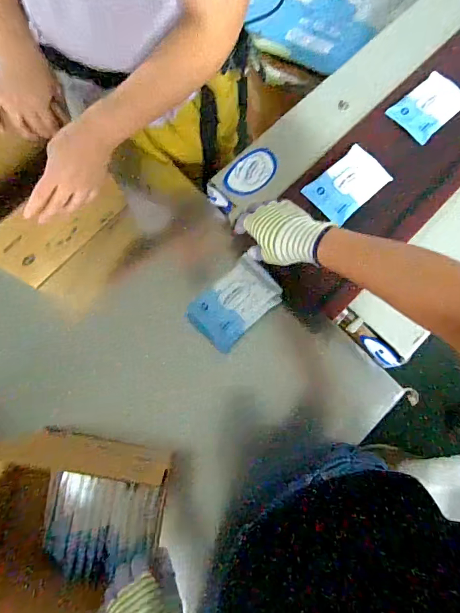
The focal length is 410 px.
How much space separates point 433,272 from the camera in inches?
15.29

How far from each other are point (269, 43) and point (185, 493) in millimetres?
1107

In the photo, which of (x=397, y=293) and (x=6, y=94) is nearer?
(x=397, y=293)

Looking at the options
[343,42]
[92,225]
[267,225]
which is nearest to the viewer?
[267,225]

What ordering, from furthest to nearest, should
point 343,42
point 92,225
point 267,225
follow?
point 343,42 > point 92,225 > point 267,225

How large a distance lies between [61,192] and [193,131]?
11.40 inches

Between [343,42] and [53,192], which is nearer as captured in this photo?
[53,192]

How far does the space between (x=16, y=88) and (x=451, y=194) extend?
0.697 m

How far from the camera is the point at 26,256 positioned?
62.8 centimetres

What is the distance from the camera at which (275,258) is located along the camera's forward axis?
1.736 ft

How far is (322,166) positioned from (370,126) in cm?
14.1

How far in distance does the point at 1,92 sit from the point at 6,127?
4.8 centimetres

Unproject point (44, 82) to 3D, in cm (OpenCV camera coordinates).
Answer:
(-27.8, -34.2, 59.4)

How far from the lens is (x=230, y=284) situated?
641 mm

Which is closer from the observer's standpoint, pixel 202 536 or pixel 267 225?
pixel 267 225

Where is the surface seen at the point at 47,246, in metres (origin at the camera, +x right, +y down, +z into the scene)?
(-0.292, -0.103, 0.653)

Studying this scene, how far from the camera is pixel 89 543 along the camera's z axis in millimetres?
559

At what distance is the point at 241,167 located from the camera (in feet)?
2.214

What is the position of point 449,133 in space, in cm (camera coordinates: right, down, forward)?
(37.8, -30.3, 67.0)

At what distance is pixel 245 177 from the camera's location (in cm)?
67.4

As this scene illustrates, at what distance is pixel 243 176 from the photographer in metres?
0.674

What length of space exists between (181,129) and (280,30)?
0.555m

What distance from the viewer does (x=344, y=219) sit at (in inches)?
25.67
